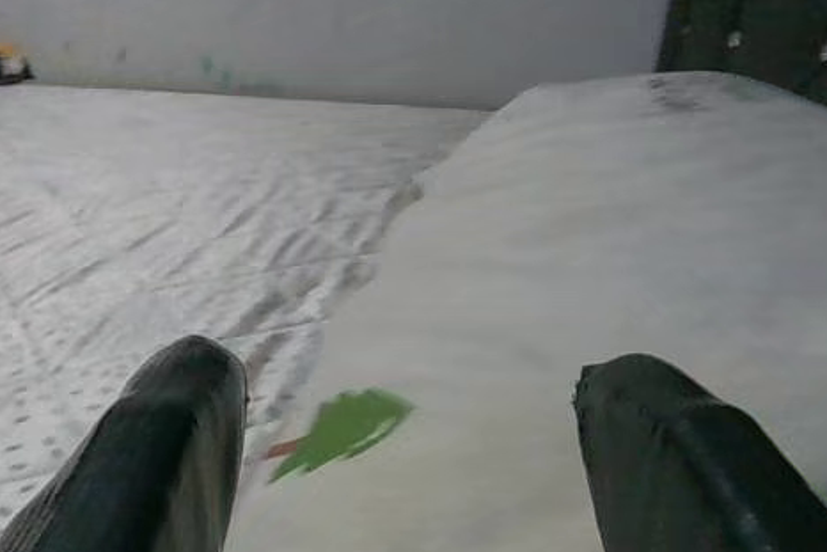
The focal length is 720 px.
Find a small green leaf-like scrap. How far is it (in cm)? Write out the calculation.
Position in the image: (339, 430)
Opposite edges: (282, 457), (401, 398)
Apparent size = sqrt((401 - 282)^2 + (457 - 398)^2) = 133 px
True size ≈ 4.4 cm
Distance = focal length * true size / apparent size = 720 * 4.4 / 133 = 23.8 cm
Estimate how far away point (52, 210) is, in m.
0.76
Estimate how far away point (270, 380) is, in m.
0.48
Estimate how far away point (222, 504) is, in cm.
8.9
